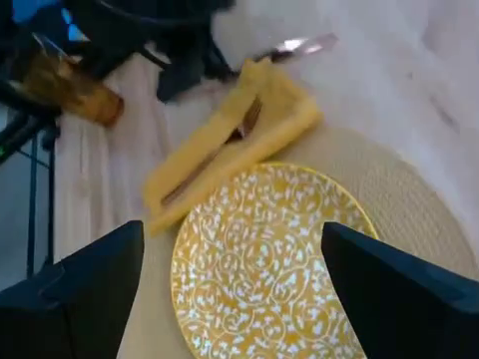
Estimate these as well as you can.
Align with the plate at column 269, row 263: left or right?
right
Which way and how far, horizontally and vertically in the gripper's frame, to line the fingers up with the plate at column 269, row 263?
right 0.053 m, down 0.134 m
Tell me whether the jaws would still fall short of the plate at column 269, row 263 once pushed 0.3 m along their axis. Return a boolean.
false
